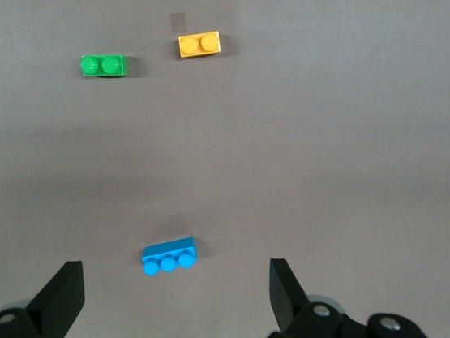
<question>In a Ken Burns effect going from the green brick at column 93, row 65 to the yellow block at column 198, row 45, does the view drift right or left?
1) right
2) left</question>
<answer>1</answer>
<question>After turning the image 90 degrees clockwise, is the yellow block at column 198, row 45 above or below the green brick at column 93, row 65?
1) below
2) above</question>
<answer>1</answer>
